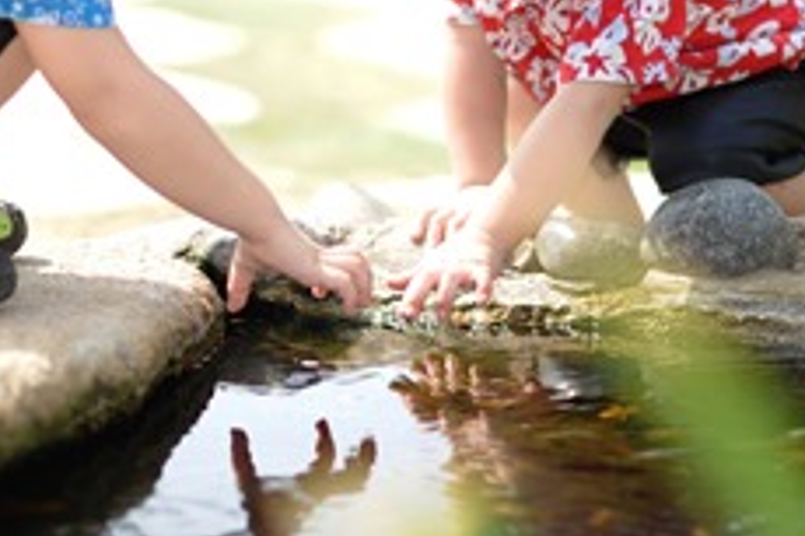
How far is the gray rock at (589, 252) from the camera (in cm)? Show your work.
Opposite edges: (532, 244), (645, 263)
Physical size ≈ 14.3 cm
Size in the image = √((645 - 532)² + (263 - 244)²) = 115 px
Focal length ≈ 2810 px
Distance = focal length × physical size / size in the image = 2810 × 14.3 / 115 = 349.4 cm
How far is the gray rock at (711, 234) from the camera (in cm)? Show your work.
Opposite edges: (645, 230), (795, 230)
Physical size ≈ 18.5 cm
Size in the image = 795 - 645 = 150 px
Distance = focal length × physical size / size in the image = 2810 × 18.5 / 150 = 346.6 cm
